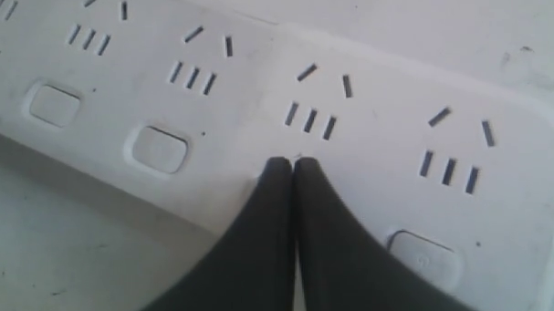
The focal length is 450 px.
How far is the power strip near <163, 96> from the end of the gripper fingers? about 0.053 m
